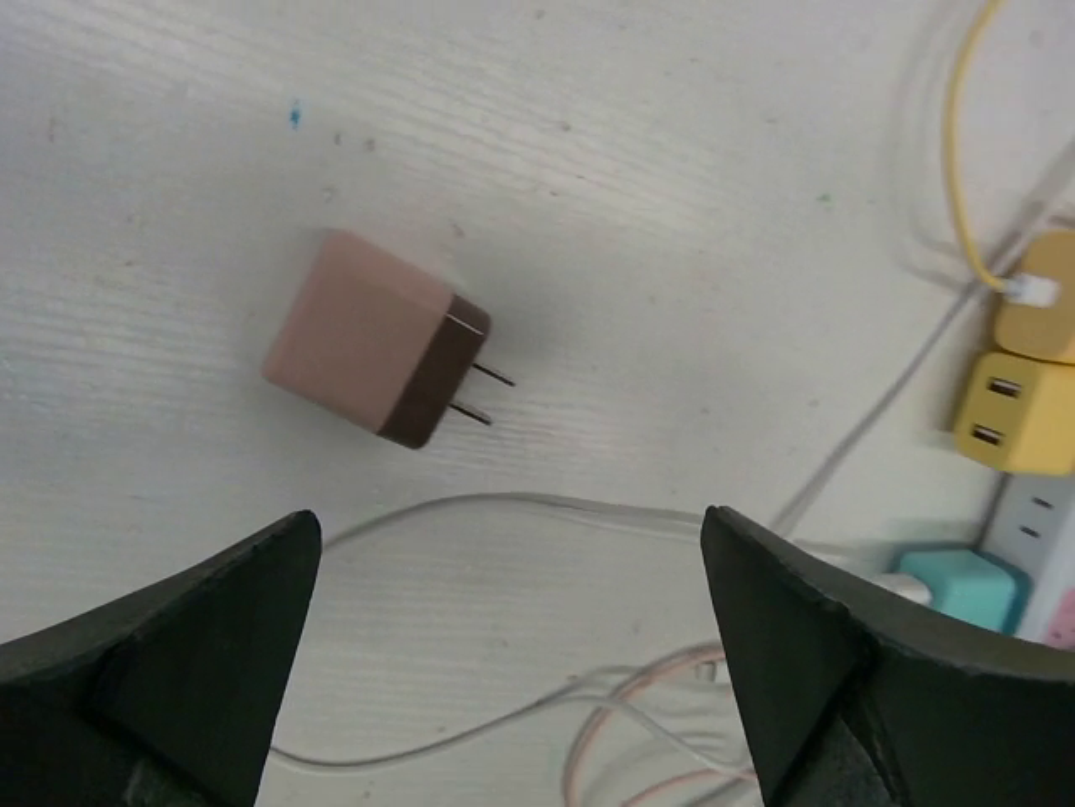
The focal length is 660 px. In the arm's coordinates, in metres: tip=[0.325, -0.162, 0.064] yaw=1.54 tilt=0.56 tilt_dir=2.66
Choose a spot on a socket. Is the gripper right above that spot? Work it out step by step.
Socket: at (1032, 528)
Going straight down, the gripper lands at: (469, 429)
Gap right in the image: about 0.221 m
Gap up in the image: about -0.055 m
Image right, in the arm's axes = (cos(yaw), sin(yaw)) = (cos(1.54), sin(1.54)) = (0.031, 1.000)
Image up, in the arm's axes = (-sin(yaw), cos(yaw)) = (-1.000, 0.031)
Move = gap right * image right + gap up * image up = 0.221 * (0.031, 1.000) + (-0.055) * (-1.000, 0.031) = (0.062, 0.219) m
New position = tip + move = (0.325, -0.162) + (0.062, 0.219) = (0.387, 0.057) m
Length of the move = sqrt(0.062^2 + 0.219^2) = 0.228 m
Lined up (within 0.02 m)? 0.228 >= 0.02, so no
